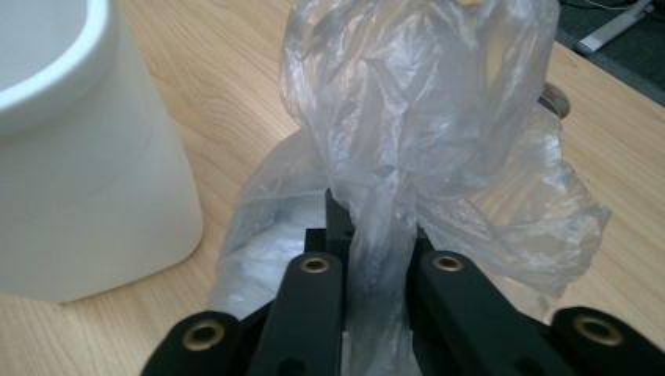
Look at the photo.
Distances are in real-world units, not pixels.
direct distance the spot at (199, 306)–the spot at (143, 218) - 80 mm
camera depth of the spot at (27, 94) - 80 mm
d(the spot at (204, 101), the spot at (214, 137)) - 39 mm
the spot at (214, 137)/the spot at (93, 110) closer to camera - The spot at (93, 110)
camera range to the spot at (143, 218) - 156 mm
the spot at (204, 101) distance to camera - 286 mm
